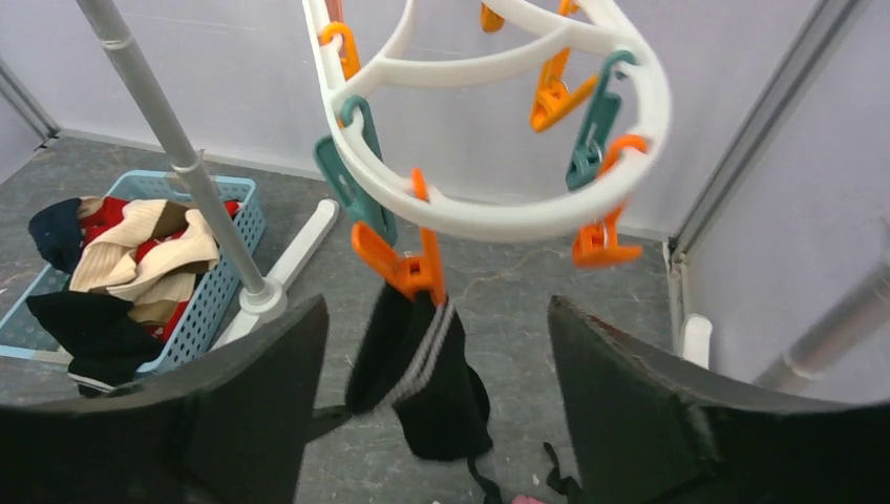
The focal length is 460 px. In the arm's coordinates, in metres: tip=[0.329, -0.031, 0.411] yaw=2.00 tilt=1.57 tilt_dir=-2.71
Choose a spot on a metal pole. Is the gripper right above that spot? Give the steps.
Metal pole: pixel (851, 322)
Going straight down, the gripper lands: below the image
Gap right in the image ≈ 0.222 m
Gap up in the image ≈ 0.043 m
Image right, in the arm's axes = (cos(yaw), sin(yaw)) = (cos(2.00), sin(2.00)) = (-0.416, 0.909)
Image up, in the arm's axes = (-sin(yaw), cos(yaw)) = (-0.909, -0.416)
Move = gap right × image right + gap up × image up = 0.222 × (-0.416, 0.909) + 0.043 × (-0.909, -0.416) = (-0.131, 0.184) m
New position = tip + move = (0.329, -0.031) + (-0.131, 0.184) = (0.198, 0.153) m
Distance to move = √((-0.131)² + 0.184²) = 0.226 m
Lined up (within 0.02 m)? 0.226 ≥ 0.02, so no
